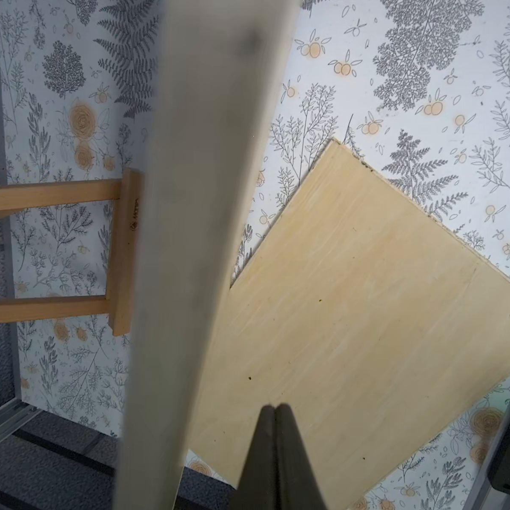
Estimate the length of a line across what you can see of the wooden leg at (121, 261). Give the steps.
Real size ≈ 19.2 cm
Opposite edges: (116, 336), (129, 169)
Apparent size = √((129 - 116)² + (336 - 169)²) = 168 px
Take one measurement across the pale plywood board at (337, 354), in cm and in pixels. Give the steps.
Real size ≈ 29.2 cm
Opposite edges: (239, 276), (436, 433)
Apparent size = √((436 - 239)² + (433 - 276)²) = 252 px
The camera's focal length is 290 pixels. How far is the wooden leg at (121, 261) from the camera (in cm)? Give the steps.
Distance from the camera = focal length · real size / apparent size = 290 · 19.2 / 168 = 33.1 cm
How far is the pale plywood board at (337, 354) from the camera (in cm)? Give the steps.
Distance from the camera = focal length · real size / apparent size = 290 · 29.2 / 252 = 33.6 cm
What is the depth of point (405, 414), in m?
0.344
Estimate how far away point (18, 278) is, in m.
0.451
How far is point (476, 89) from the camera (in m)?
0.270
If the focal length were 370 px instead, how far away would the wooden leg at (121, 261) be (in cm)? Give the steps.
Distance from the camera = focal length · real size / apparent size = 370 · 19.2 / 168 = 42.3 cm
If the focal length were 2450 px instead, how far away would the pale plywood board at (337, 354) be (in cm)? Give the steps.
Distance from the camera = focal length · real size / apparent size = 2450 · 29.2 / 252 = 283.9 cm
